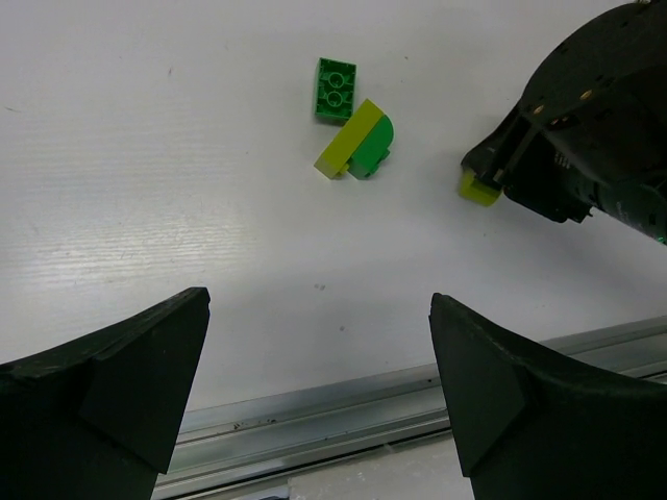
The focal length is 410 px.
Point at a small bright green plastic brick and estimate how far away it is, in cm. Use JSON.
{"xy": [335, 85], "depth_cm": 34.3}
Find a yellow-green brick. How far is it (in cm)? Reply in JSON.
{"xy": [331, 161], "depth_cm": 32.1}
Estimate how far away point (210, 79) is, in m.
0.331
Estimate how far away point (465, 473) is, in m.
0.110
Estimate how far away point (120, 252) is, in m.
0.312
